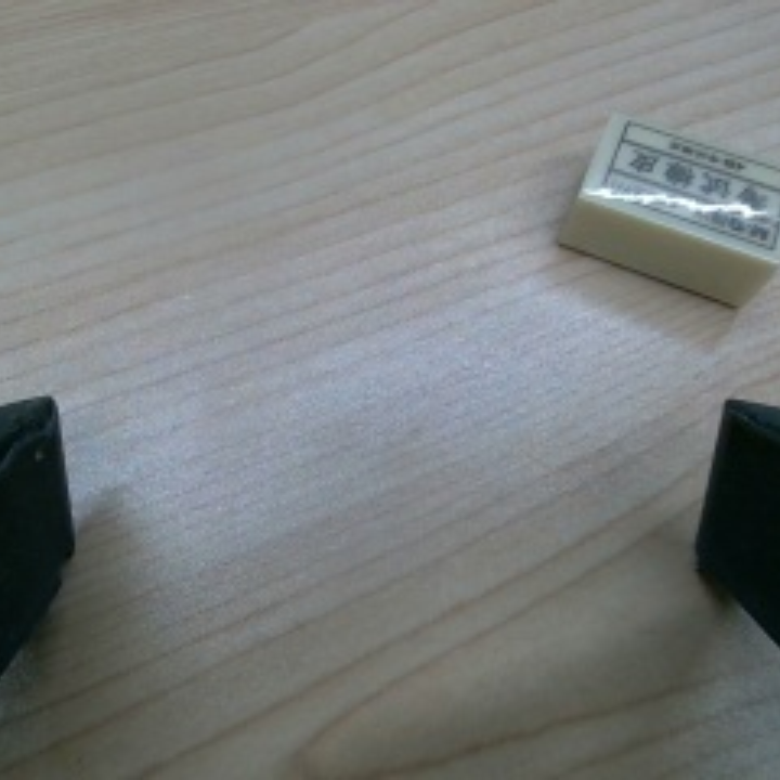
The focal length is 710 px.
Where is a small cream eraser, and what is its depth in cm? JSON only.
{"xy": [684, 216], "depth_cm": 11.1}
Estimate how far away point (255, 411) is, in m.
0.109
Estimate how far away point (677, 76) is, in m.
0.143
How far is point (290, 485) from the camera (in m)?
0.104
